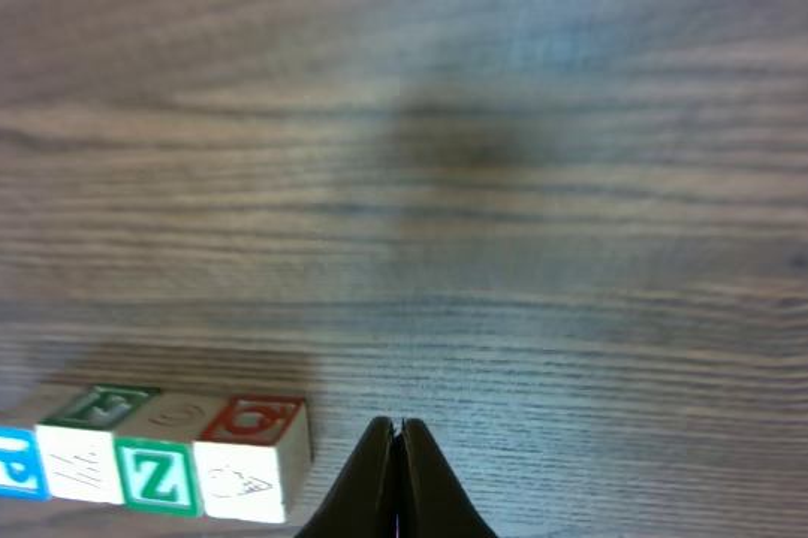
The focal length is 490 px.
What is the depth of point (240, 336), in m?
0.181
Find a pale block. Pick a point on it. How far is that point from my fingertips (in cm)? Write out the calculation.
Where the fingertips would meet: at (394, 445), depth ~ 9.5 cm
Pale block: at (252, 449), depth ~ 15.7 cm
Ahead = object depth - fingertip depth = 15.7 - 9.5 = 6.2 cm
Right of the fingertips ~ -4.6 cm
Down from the fingertips ~ 2.4 cm
Total distance = sqrt(ahead**2 + right**2 + down**2) = sqrt(6.2**2 + (-4.6)**2 + 2.4**2) = 8.1 cm
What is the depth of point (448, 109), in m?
0.148
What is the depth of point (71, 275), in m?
0.186
